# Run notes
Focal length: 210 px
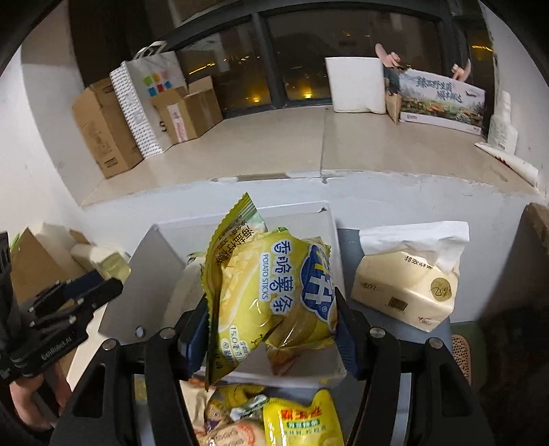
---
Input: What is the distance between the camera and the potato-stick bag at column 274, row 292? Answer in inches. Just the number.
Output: 3.3
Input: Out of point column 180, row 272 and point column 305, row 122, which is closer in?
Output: point column 180, row 272
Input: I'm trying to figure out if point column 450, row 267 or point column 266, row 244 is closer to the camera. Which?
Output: point column 266, row 244
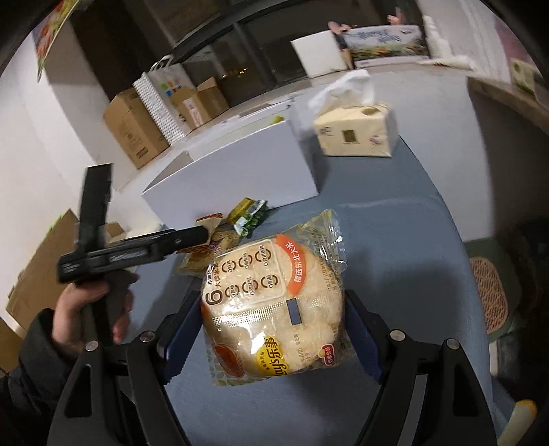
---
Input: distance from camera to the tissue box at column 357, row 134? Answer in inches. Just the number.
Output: 11.6
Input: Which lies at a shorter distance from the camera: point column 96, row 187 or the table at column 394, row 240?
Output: point column 96, row 187
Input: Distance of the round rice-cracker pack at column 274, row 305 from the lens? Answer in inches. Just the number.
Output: 3.8
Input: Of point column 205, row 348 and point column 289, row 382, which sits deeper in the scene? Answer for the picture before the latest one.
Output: point column 289, row 382
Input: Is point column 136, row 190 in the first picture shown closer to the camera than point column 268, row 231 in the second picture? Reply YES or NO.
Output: NO
